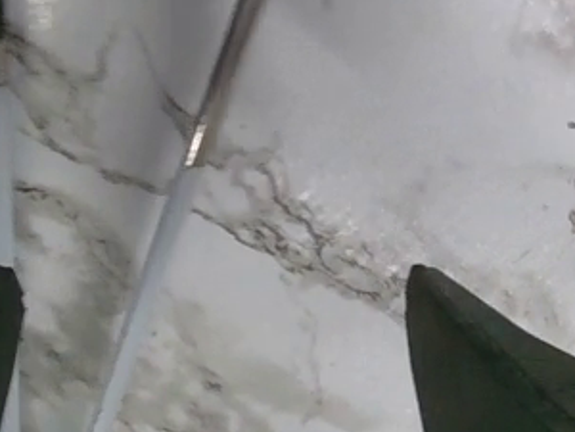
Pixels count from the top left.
shallower of the surface at column 230, row 423 and the surface at column 25, row 168: the surface at column 25, row 168
depth at the surface at column 449, row 427: 12.3 cm
camera depth of the surface at column 45, row 344: 21.6 cm
depth reading for the surface at column 6, row 246: 20.2 cm
which nearer the surface at column 462, row 369 vs the surface at column 137, row 354: the surface at column 462, row 369
